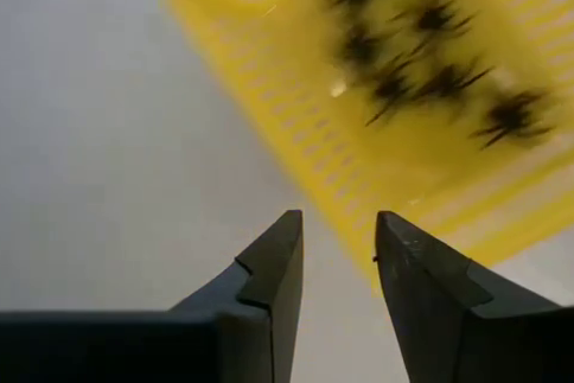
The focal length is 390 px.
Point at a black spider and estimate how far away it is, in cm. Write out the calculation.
Location: (510, 116)
Endpoints: (504, 95), (513, 135)
Apparent size = sqrt((513 - 504)^2 + (135 - 95)^2) = 41 px
Actual size ≈ 1.8 cm
Depth = focal length * actual size / apparent size = 390 * 1.8 / 41 = 17.1 cm
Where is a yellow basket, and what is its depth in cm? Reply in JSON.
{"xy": [497, 197], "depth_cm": 16.2}
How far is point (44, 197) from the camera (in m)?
0.245
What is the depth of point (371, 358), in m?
0.215
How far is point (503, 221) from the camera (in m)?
0.149
